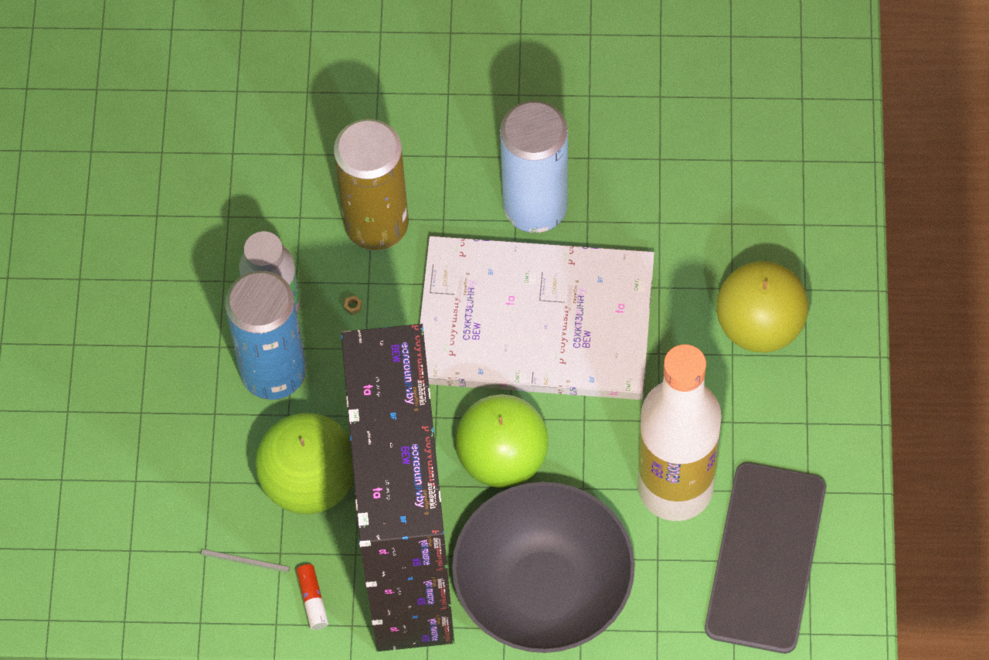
Measure the straight-line distance from the bowl seen at (543,567) to the point at (344,307). 1 foot
How far does the camera sit from the bottle seen at (679,439)? 8 feet
Give me the depth of the point at (464,307). 9 feet
